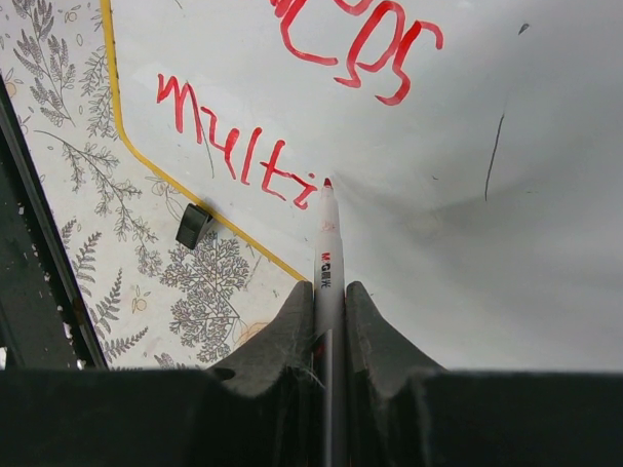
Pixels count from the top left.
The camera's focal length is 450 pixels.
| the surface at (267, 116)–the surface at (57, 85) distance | 7.7 inches |
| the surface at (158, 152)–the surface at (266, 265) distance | 3.7 inches |
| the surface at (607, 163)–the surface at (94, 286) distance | 11.9 inches |
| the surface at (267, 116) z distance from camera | 7.8 inches |
